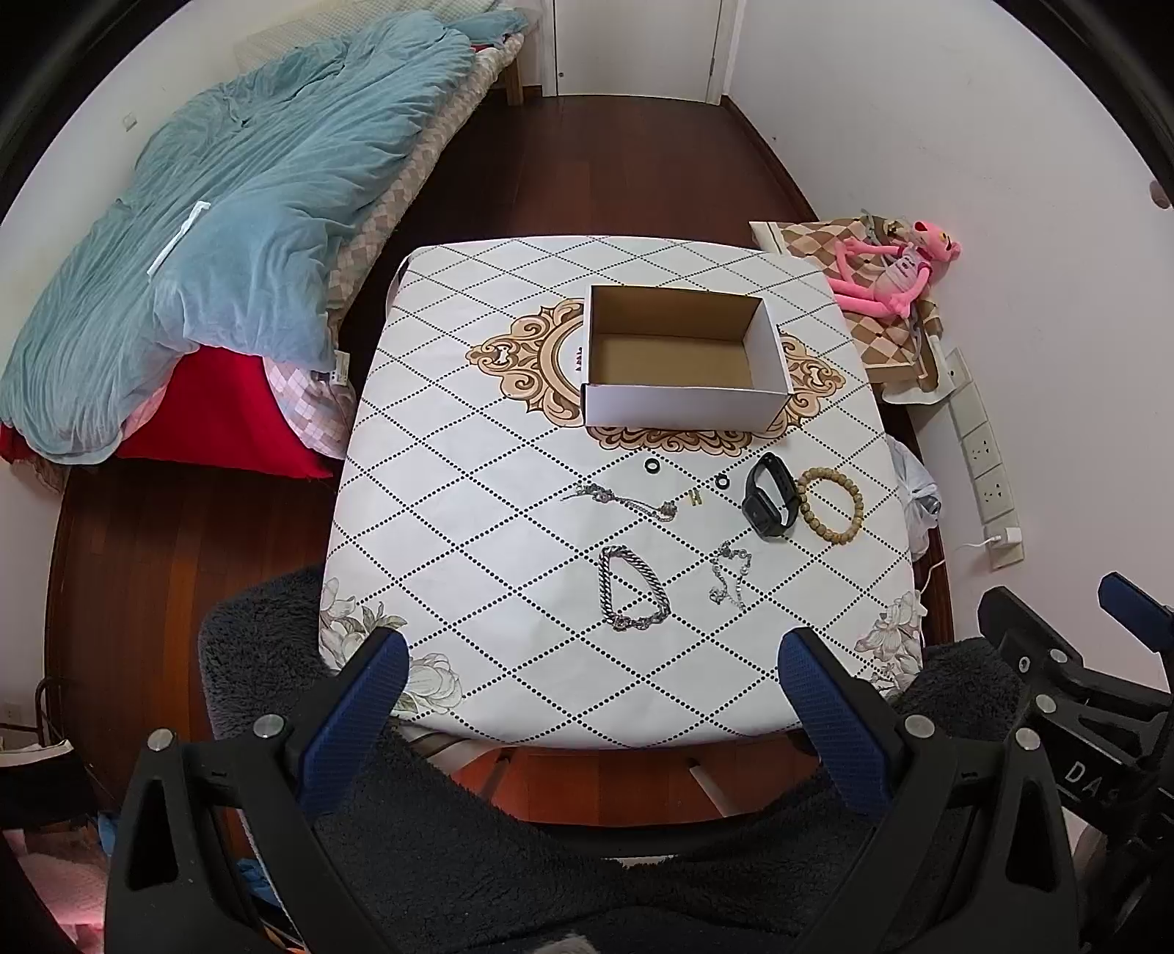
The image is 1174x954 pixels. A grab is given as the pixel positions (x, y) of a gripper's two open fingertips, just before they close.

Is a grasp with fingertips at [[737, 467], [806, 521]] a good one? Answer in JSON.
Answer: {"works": true}

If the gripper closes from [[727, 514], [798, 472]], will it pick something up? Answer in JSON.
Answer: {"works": true}

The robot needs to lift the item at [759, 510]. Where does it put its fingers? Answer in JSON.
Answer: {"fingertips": [[739, 464], [801, 531]]}

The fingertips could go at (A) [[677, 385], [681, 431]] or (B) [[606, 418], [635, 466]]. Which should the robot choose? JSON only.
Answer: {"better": "A", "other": "finger_hits_object"}

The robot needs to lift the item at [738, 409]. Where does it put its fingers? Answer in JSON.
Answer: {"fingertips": [[565, 356], [608, 354]]}

